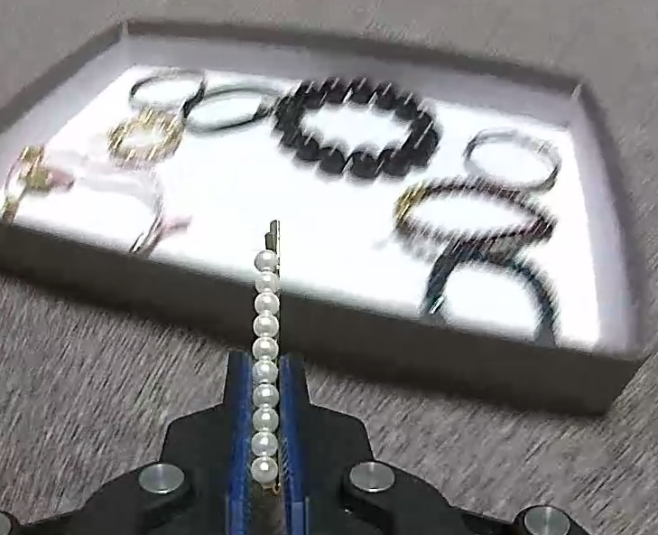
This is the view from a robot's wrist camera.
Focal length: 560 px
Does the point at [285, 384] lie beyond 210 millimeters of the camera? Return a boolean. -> False
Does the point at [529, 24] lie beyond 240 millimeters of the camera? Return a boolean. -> True
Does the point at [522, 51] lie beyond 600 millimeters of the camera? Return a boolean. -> False
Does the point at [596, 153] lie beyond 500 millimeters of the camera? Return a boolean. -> False
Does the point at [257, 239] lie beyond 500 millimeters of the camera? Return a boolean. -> False
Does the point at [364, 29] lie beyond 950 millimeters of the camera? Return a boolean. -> False
